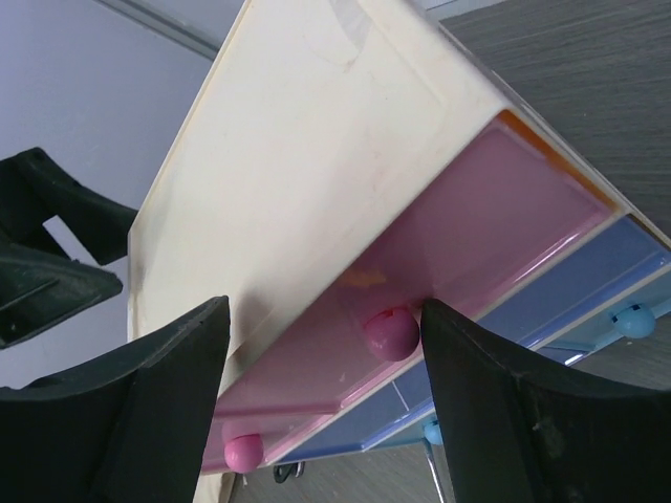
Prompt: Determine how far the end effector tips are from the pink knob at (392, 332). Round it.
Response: 3 centimeters

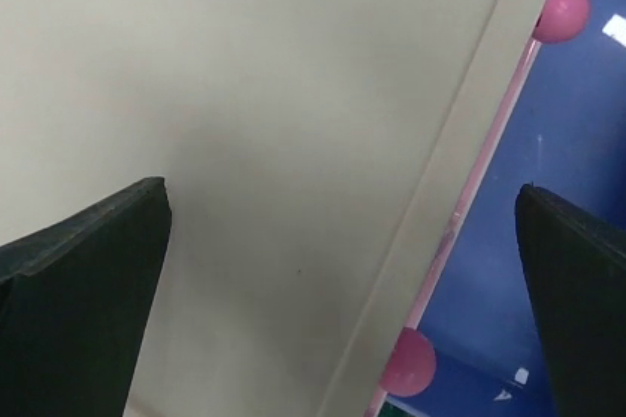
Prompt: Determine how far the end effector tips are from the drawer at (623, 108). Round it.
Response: 17 centimeters

